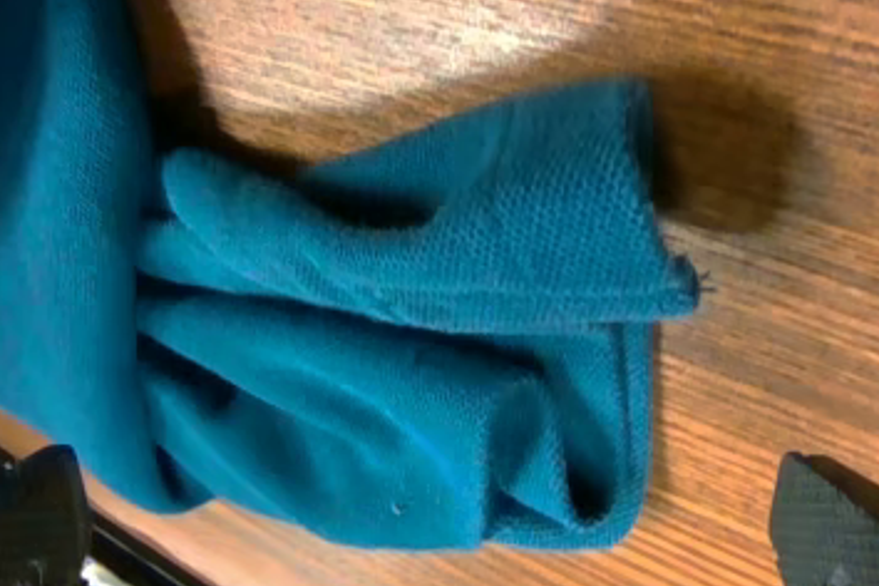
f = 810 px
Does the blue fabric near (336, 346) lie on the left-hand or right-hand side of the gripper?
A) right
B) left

B) left

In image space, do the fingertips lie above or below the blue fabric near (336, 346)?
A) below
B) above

A) below

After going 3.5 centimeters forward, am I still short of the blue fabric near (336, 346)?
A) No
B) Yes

B) Yes

